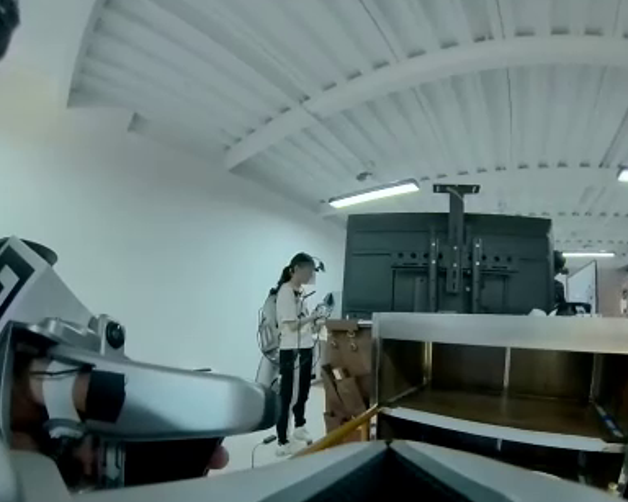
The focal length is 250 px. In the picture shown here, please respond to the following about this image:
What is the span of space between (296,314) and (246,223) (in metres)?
1.70

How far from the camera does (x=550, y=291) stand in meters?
0.88

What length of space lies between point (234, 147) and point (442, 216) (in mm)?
2518

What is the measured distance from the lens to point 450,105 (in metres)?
1.89

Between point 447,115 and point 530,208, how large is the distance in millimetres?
2368

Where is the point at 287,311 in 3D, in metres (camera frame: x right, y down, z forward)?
(-0.214, 0.446, 1.880)

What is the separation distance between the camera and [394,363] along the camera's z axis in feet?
2.44

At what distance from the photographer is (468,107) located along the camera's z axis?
184.5 cm

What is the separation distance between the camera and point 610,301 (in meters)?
2.52

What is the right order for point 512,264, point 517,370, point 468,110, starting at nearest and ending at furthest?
point 517,370, point 512,264, point 468,110

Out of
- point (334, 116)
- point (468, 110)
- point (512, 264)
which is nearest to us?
point (512, 264)

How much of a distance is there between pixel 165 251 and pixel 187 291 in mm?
459

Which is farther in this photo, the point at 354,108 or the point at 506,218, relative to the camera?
the point at 354,108

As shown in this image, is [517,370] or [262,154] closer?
[517,370]

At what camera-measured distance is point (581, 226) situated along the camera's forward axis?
110.25 inches

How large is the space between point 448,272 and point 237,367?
8.579 feet

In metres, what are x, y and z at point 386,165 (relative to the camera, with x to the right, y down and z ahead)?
(0.824, -1.056, 2.951)

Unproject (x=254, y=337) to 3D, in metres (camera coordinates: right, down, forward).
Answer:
(-0.766, 1.020, 2.987)

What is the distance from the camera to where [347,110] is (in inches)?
88.34

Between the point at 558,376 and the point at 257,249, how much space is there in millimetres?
3176

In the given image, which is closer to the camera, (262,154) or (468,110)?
(468,110)

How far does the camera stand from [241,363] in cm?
279.8

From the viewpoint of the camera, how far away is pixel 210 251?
2851mm
